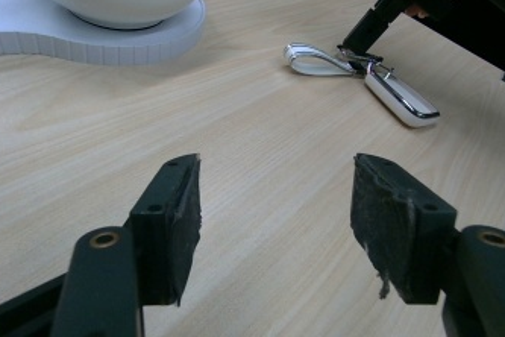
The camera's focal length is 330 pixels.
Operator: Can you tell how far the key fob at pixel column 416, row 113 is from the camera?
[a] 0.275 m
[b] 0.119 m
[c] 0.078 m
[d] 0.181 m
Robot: [a] 0.275 m
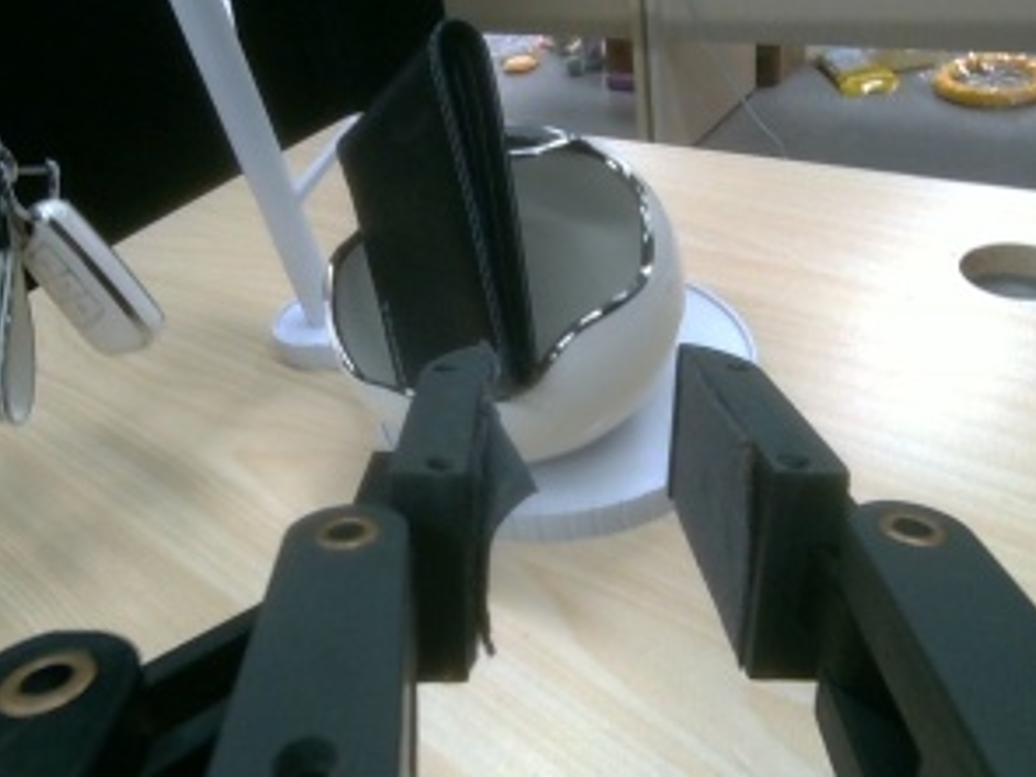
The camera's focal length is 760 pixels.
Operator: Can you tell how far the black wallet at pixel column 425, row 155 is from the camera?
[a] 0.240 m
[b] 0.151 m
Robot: [a] 0.240 m
